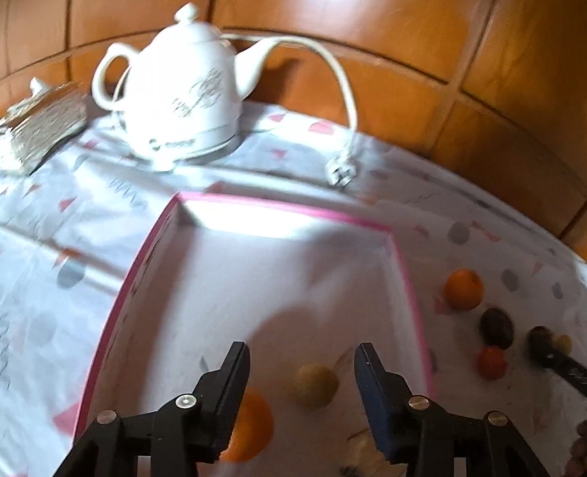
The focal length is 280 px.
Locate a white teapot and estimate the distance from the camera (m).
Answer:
(186,92), 0.249 m

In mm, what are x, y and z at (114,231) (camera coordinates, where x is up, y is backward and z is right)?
(12, -213, -162)

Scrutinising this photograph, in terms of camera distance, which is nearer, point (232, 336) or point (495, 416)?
point (495, 416)

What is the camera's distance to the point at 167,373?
137mm

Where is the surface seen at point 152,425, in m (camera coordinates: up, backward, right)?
(-0.056, -0.063, -0.045)

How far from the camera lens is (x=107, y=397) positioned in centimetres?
11.1

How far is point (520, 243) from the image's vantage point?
349mm

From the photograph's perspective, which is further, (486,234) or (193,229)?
(486,234)

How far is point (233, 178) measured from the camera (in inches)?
10.93

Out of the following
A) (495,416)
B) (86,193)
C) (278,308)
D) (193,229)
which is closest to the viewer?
(495,416)

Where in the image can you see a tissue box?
[38,126]

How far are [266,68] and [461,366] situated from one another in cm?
45.3

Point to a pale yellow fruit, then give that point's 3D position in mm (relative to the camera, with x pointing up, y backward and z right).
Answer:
(315, 385), at (-78, -132, 11)

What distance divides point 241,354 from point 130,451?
0.060m

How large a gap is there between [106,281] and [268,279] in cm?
12.9

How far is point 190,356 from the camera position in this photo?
14.9 centimetres

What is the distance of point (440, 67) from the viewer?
31.0 cm

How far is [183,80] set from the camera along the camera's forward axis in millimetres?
241

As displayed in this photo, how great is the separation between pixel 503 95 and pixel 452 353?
1.293 feet

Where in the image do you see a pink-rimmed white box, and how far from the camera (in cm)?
(411, 295), 18.2 cm

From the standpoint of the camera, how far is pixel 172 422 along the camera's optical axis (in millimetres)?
61
